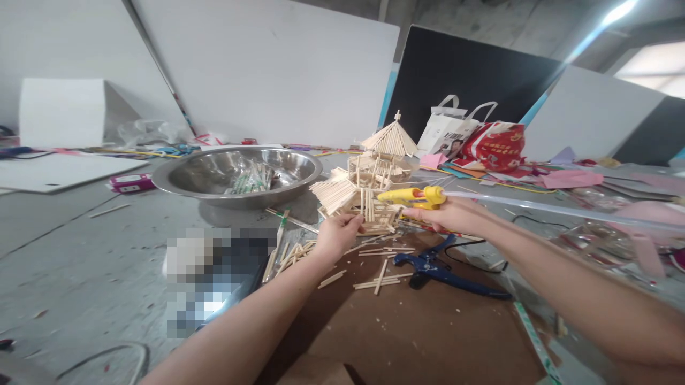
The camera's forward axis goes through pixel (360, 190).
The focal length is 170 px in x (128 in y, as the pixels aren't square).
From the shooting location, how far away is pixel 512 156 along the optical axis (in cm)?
77.6

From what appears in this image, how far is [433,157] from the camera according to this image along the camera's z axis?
2.590 feet

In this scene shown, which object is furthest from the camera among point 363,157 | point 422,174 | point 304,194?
point 422,174

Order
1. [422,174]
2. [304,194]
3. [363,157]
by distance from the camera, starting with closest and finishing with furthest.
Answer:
1. [304,194]
2. [363,157]
3. [422,174]

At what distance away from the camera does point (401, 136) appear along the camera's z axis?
44.9cm

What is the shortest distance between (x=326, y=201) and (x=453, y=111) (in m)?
0.89

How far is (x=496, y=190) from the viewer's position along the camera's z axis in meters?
0.67

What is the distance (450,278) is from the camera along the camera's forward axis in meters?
0.29

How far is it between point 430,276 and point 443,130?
778 millimetres

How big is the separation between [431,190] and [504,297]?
288mm

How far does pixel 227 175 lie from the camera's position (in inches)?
16.78

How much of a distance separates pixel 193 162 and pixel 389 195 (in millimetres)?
421

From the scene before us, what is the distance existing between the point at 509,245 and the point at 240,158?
59.7 cm

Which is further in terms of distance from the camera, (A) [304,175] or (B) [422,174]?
(B) [422,174]

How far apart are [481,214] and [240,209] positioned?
46.0 cm

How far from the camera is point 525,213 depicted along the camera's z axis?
54.0 centimetres

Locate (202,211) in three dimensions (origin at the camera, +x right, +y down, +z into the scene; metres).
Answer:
(-0.352, 0.062, 0.379)

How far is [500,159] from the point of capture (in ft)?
2.60

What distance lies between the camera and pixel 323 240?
240 millimetres

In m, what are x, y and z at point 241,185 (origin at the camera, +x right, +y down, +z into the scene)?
(-0.284, -0.019, 0.407)

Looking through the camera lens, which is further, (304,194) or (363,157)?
(363,157)

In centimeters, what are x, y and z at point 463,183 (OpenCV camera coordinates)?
(41.2, -4.0, 68.2)
